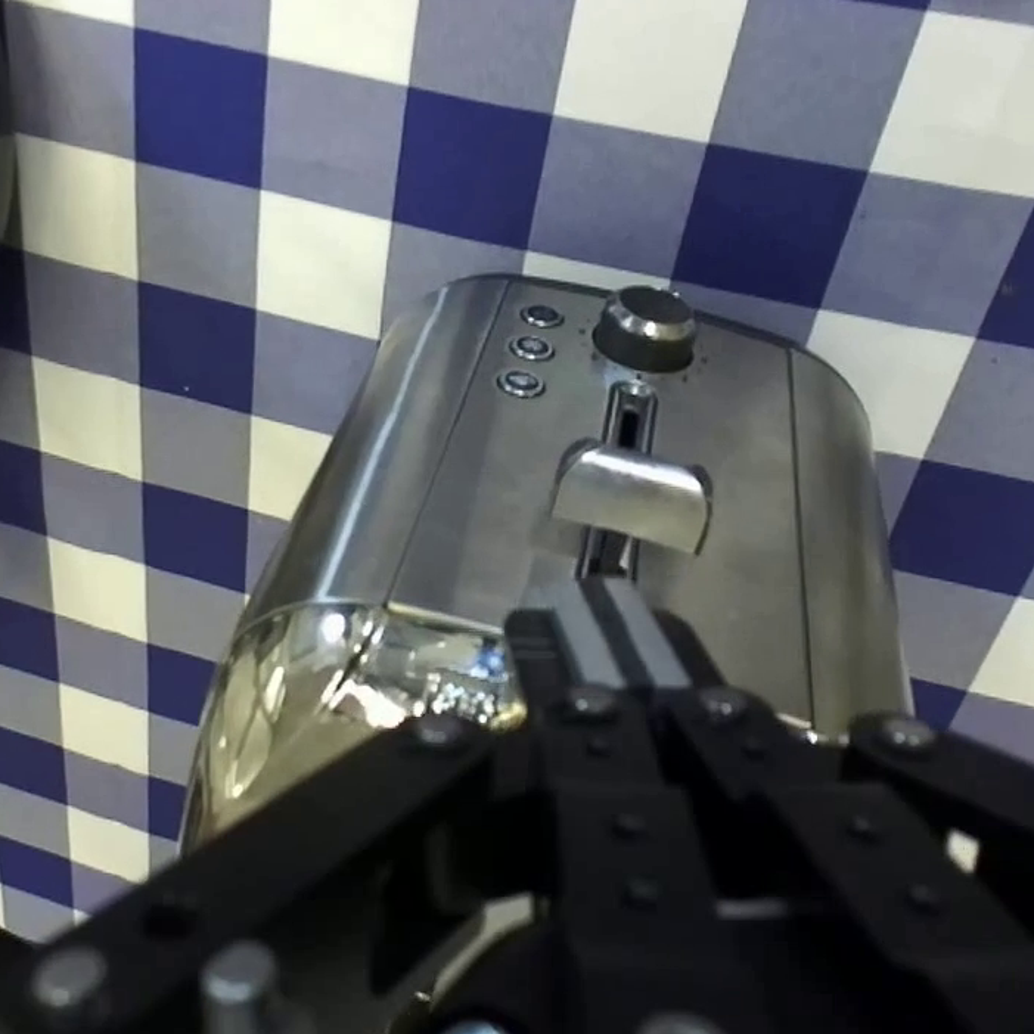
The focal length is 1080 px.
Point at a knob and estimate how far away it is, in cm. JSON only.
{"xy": [645, 326], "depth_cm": 28.0}
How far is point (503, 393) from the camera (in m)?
0.272
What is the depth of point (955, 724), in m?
0.385
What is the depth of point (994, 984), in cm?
7.8
